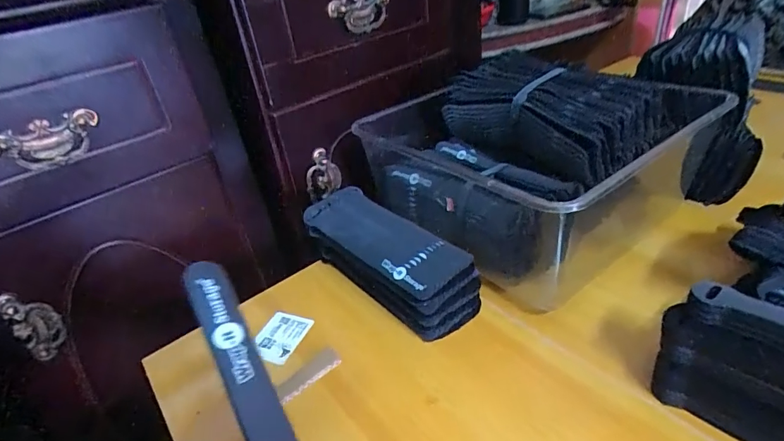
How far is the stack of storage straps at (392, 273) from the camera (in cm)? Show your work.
Edge pixels: (324, 198), (473, 318)
True span ~ 21.1 cm
Span in the image = sqrt((473 - 324)**2 + (318 - 198)**2) = 191 px
Focal length ~ 440 px
Distance = focal length * true span / span in the image = 440 * 21.1 / 191 = 48.6 cm
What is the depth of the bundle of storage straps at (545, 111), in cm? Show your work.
Edge pixels: (453, 83), (672, 135)
True span ~ 26.4 cm
Span in the image = sqrt((672 - 453)**2 + (135 - 83)**2) = 225 px
Distance = focal length * true span / span in the image = 440 * 26.4 / 225 = 51.6 cm
